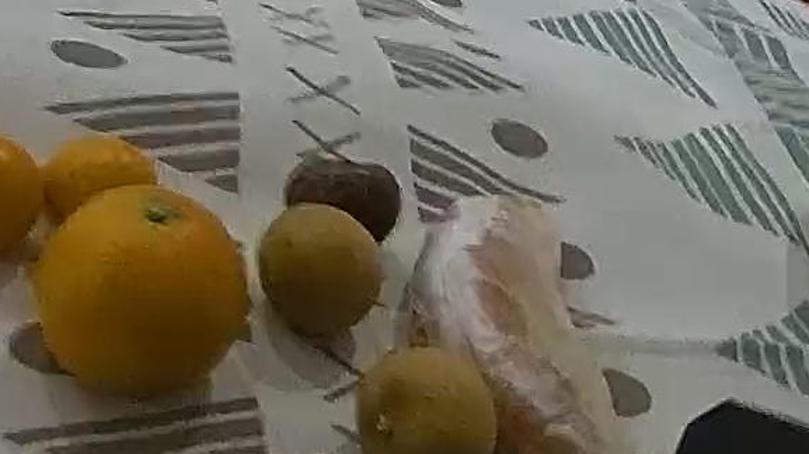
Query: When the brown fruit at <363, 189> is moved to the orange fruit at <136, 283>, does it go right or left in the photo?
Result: left
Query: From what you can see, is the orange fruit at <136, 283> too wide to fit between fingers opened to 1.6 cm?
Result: yes
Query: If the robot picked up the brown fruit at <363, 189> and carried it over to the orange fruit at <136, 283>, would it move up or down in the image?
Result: down
